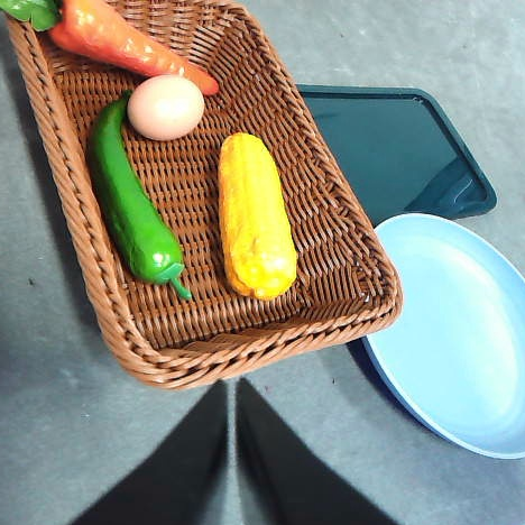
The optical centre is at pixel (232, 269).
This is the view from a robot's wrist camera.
Operator: Please determine the vector pointing from the gripper's fingertips to the corn, with components in centimetres along the camera axes (x right, y down, z forward).
Robot: (1.6, -3.9, 18.3)
